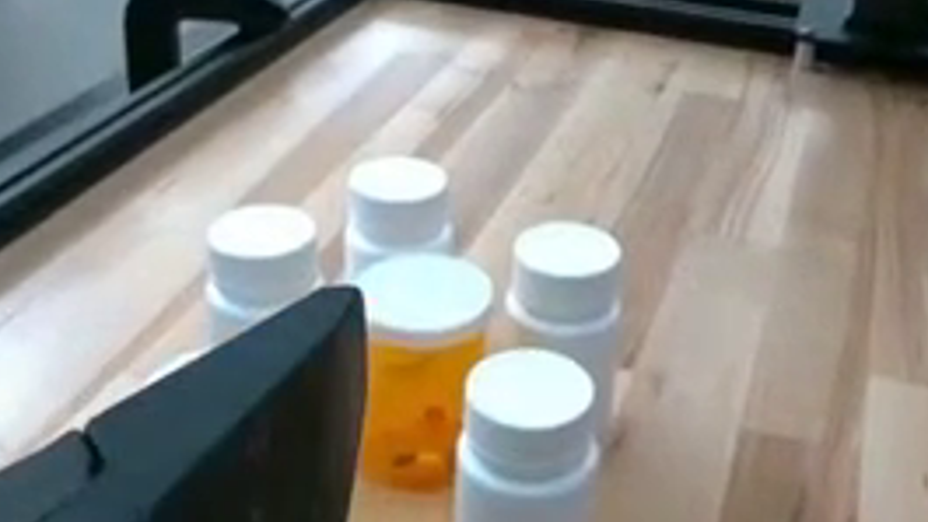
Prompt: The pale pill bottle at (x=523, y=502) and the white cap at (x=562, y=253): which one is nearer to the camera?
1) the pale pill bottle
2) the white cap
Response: 1

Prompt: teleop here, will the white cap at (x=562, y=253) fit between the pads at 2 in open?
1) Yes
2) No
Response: 1

